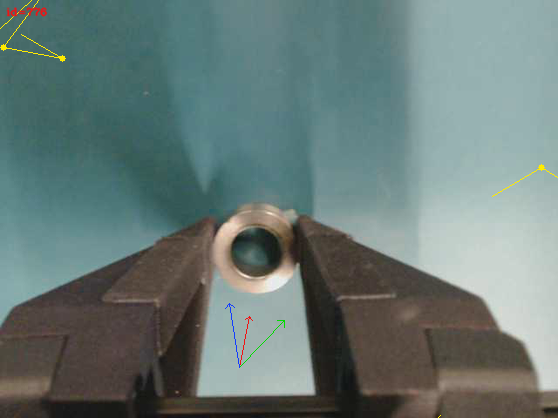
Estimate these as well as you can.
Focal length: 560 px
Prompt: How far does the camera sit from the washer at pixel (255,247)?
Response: 16.7 centimetres

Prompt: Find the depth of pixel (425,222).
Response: 16.4 centimetres

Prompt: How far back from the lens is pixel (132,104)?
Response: 15.4 centimetres

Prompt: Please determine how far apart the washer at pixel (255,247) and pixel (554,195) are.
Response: 8.9 centimetres

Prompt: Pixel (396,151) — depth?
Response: 15.8 centimetres

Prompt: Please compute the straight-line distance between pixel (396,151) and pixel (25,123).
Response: 10.5 centimetres

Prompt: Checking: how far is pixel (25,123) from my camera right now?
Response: 15.5 centimetres

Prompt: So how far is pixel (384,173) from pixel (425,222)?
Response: 2.0 centimetres

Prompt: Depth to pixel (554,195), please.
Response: 16.2 centimetres

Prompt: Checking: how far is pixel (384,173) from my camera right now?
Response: 16.0 centimetres

